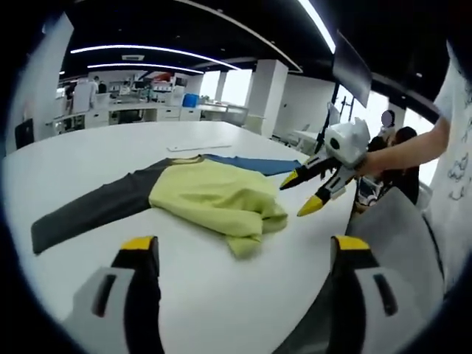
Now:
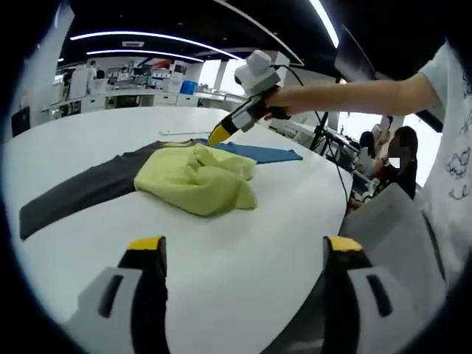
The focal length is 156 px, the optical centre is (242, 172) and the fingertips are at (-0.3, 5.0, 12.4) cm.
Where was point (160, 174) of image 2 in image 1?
[174, 191]
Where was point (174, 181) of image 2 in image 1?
[189, 198]
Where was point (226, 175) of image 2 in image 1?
[239, 191]
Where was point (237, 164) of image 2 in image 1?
[247, 179]
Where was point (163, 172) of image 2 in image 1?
[176, 189]
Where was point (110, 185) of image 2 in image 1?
[125, 203]
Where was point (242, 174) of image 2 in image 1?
[253, 188]
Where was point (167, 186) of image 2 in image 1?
[182, 202]
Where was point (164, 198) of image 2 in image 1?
[181, 215]
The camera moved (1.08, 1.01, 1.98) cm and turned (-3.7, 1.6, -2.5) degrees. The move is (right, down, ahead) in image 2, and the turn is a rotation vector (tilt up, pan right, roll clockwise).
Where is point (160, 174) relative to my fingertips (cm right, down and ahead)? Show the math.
In image 1: (174, 191)
Lens distortion: small
With the camera's turn undone = (174, 191) rotated by (3.7, -1.6, 2.5) degrees = (169, 178)
Shift in x = 169 - 160 = 9 px, too small to triangulate
Depth: about 28.5 cm
Right of the camera: about -16.7 cm
Down from the camera: about 0.4 cm
Offset = (right, down, depth) - fingertips = (-16.7, 0.4, 28.5) - (-0.3, 5.0, 12.4) = (-16.4, -4.6, 16.1) cm
Between the fingers? no
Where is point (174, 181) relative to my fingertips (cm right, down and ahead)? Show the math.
In image 1: (189, 198)
Lens distortion: small
With the camera's turn undone = (189, 198) rotated by (3.7, -1.6, 2.5) degrees = (184, 186)
Shift in x = 184 - 174 = 10 px
Pixels from centre = 184 - 242 = -58 px
Depth = (focal length * move right - pixels from centre * move ahead) / shift = (156 * 1.08 - (-58) * 1.98) / 10 = (168.48 - (-114.84)) / 10 = 283.32 / 10 = 28.3 cm
Right of the camera: about -13.3 cm
Down from the camera: about 1.8 cm
Offset = (right, down, depth) - fingertips = (-13.3, 1.8, 28.3) - (-0.3, 5.0, 12.4) = (-13.0, -3.2, 15.9) cm
Between the fingers? no
